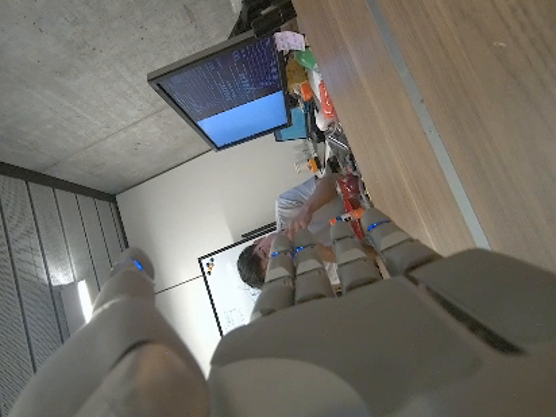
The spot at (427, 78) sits 10.7 inches from the camera.
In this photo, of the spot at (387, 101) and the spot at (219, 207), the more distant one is the spot at (219, 207).
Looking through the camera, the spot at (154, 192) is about 95.2 inches away.
